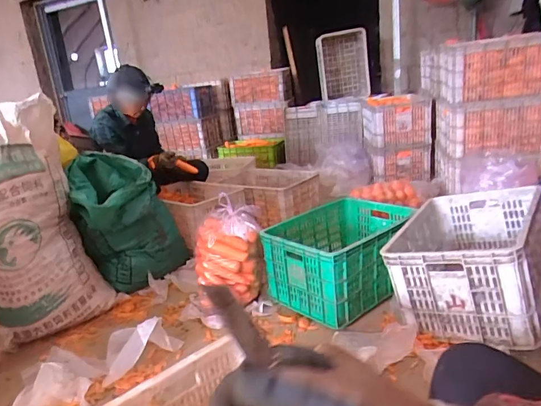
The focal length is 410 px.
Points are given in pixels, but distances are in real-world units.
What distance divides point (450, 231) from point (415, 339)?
0.518 metres

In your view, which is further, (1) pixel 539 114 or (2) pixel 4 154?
(1) pixel 539 114

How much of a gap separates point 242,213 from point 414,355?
693 mm

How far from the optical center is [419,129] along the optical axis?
2398mm

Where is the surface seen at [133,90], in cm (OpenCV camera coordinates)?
(-65.8, -53.9, 193.7)

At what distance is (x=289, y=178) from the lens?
2.515m

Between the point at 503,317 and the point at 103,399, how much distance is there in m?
1.058

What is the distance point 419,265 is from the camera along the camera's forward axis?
3.670 feet

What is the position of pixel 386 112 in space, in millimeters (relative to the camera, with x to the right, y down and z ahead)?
(657, -518, 2389)

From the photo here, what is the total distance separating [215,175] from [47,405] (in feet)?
4.926

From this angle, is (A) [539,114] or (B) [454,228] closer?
(B) [454,228]

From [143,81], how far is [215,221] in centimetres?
99.2

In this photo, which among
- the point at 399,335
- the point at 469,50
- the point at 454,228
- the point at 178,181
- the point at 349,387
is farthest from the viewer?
the point at 178,181

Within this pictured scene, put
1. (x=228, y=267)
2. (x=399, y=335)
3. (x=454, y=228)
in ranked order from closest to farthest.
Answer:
(x=399, y=335) < (x=228, y=267) < (x=454, y=228)

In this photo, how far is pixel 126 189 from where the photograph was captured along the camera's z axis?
153.8cm

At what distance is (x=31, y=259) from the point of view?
131.9cm

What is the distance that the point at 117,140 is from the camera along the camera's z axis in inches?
82.97

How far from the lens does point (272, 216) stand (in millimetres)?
2176

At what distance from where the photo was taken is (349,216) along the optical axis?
5.468 ft

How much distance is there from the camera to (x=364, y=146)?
9.251ft

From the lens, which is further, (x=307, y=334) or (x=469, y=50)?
(x=469, y=50)

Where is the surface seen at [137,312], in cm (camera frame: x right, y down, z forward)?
(-49.0, 40.2, 149.2)

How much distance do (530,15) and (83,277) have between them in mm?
2550
